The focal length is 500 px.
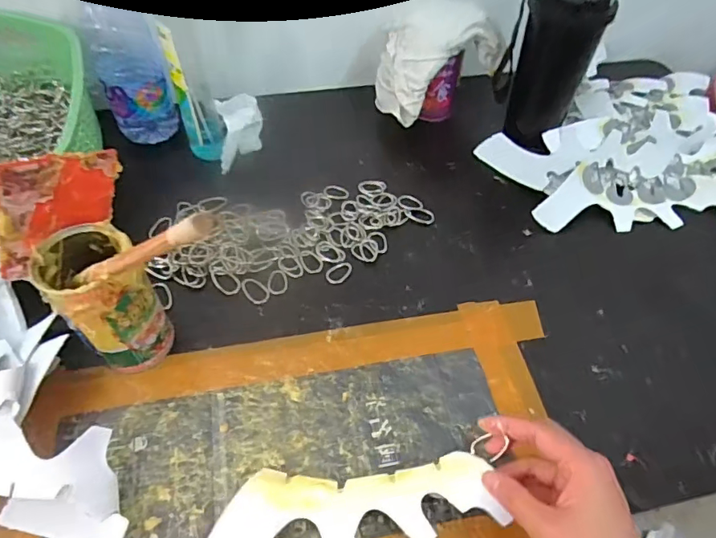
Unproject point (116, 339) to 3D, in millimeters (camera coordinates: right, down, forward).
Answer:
(-188, 55, 401)

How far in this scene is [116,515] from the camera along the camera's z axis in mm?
355

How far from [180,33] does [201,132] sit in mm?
129

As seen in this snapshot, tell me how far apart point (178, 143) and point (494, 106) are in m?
0.408

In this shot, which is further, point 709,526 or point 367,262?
point 709,526

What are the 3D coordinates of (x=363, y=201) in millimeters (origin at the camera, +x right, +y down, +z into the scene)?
(6, -75, 573)

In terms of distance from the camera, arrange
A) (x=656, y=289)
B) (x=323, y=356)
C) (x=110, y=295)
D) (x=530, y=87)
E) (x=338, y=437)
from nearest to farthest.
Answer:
1. (x=110, y=295)
2. (x=338, y=437)
3. (x=323, y=356)
4. (x=656, y=289)
5. (x=530, y=87)

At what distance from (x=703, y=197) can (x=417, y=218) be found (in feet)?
1.106

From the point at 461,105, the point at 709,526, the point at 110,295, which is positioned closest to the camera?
the point at 110,295

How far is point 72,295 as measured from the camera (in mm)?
353

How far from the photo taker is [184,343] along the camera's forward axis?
0.467 metres

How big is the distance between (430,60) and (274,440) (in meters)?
0.448

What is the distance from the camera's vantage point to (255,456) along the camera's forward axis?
15.58 inches

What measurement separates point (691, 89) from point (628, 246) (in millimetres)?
353

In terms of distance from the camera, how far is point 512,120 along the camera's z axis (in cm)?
62.4

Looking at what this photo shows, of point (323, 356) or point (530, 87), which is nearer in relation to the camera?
point (323, 356)

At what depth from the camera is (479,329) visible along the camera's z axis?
0.466 m

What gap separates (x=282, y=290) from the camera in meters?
0.503

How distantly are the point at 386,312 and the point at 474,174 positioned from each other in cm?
24.3

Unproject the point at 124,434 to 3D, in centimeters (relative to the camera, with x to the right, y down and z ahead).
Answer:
(-18.8, 13.3, 41.0)

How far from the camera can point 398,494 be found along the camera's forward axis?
0.358 metres

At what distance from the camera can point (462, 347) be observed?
1.508 ft

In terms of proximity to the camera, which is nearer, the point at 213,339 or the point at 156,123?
the point at 213,339
